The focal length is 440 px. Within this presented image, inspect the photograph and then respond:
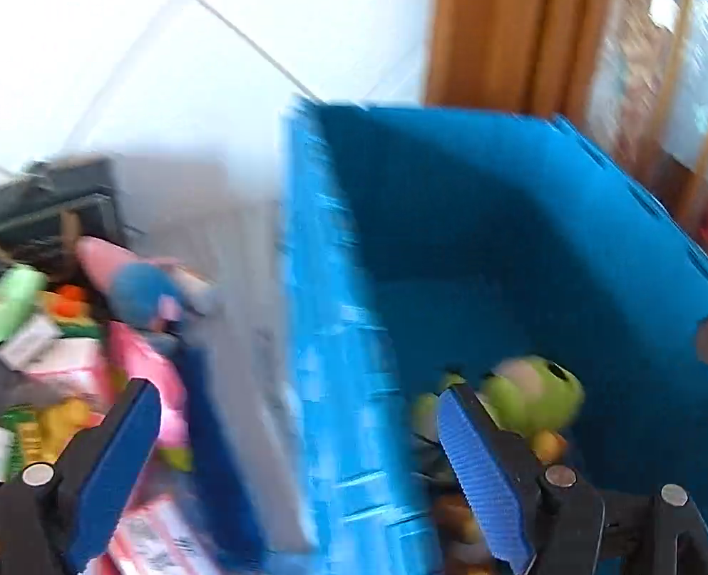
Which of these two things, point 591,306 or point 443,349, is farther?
point 443,349

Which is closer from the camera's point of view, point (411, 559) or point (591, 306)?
point (411, 559)

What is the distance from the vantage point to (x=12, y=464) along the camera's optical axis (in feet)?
1.060

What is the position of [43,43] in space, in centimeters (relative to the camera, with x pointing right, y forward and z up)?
(-44.3, 44.7, 36.1)

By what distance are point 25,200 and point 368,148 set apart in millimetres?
505

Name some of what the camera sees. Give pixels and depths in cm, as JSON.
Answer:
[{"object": "brown bear plush", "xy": [464, 536], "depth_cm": 34.4}, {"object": "green frog plush", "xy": [532, 395], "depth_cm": 43.7}, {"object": "black box", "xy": [39, 231], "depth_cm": 51.4}, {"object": "blue bin", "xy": [354, 358], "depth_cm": 23.0}]

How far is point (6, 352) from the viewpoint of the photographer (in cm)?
36.3

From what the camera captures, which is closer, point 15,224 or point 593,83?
point 15,224

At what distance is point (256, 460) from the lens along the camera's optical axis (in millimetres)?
454

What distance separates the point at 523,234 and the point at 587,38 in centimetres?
56.1

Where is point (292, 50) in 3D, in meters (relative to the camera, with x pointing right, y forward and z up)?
(-0.095, 0.670, 0.408)

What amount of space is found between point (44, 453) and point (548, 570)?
479 mm

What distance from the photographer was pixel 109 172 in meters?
0.575

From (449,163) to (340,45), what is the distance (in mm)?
325

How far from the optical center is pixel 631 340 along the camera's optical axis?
439 millimetres

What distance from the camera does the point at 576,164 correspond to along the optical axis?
526 mm

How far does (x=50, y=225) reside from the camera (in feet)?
1.707

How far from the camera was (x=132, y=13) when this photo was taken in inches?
19.51
